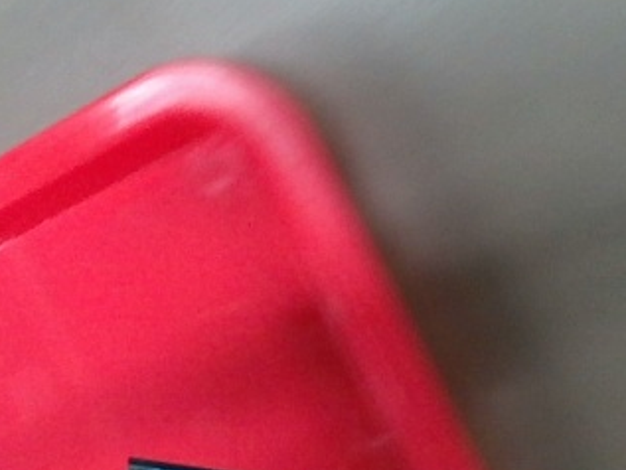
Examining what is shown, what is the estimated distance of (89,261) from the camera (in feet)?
0.87

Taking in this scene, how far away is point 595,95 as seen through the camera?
0.24 meters

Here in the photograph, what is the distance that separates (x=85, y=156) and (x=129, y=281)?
50 millimetres

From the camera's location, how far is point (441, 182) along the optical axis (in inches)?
9.92

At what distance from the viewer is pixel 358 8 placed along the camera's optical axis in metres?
0.24

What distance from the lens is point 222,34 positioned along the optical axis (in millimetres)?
244

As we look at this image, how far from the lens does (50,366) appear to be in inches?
10.85

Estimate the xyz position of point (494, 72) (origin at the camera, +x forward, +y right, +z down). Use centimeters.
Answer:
(24.3, 5.5, -4.9)

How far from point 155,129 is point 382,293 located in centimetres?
8.6

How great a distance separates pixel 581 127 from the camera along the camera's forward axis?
0.807 feet

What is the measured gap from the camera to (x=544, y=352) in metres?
0.27

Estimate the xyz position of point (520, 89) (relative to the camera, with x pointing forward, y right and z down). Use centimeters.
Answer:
(24.4, 6.3, -4.4)

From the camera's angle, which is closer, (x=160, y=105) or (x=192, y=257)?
(x=160, y=105)

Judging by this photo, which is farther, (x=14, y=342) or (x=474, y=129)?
(x=14, y=342)

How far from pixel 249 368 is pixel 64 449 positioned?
0.08 m

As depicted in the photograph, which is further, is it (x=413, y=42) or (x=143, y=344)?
(x=143, y=344)

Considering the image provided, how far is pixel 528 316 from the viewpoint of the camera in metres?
0.26

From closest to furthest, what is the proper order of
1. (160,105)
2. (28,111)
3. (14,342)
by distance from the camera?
(160,105) → (28,111) → (14,342)

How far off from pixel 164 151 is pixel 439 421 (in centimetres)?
12.4

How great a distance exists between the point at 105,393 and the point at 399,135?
0.14m

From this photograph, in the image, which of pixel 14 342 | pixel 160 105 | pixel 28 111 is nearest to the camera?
pixel 160 105

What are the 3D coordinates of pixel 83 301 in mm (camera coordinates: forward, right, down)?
(268, -82, 24)

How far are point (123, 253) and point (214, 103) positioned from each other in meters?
0.07
